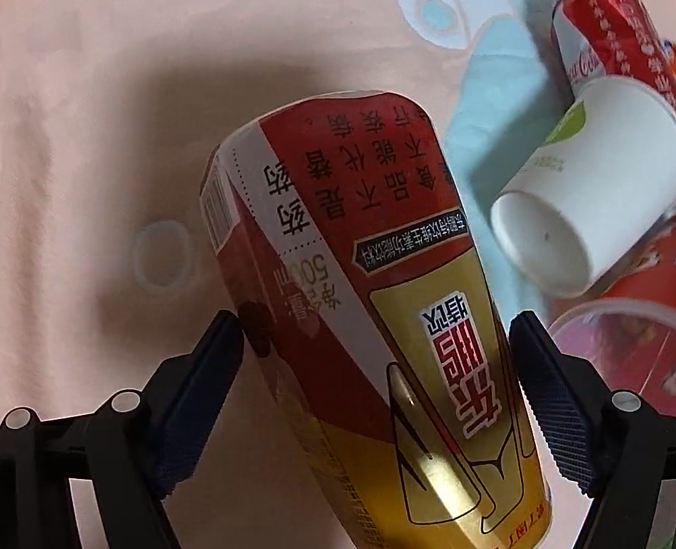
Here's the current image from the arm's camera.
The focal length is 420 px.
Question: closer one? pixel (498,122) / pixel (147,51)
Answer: pixel (147,51)

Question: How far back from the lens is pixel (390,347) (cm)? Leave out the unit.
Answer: 8.7

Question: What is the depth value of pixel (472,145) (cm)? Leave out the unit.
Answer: 17.8

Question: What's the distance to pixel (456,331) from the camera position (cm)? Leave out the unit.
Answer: 9.1

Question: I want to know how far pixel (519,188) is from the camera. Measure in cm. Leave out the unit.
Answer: 14.0

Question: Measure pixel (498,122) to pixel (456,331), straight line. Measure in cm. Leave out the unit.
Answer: 13.6

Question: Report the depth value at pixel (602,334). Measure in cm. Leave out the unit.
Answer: 17.4

